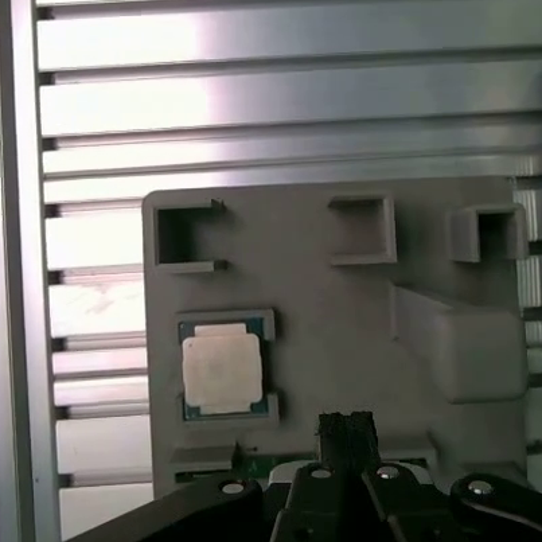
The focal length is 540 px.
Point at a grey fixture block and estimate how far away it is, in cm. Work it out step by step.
Position in the image: (494, 233)
Edges: (447, 235), (526, 230)
Size in pixels = √((526 − 447)² + (235 − 230)²) = 79 px
Real size ≈ 4.5 cm
Depth = focal length × real size / size in pixels = 540 × 4.5 / 79 = 30.8 cm
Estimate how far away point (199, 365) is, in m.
0.29
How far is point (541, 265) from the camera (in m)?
0.32
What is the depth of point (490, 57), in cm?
32.4
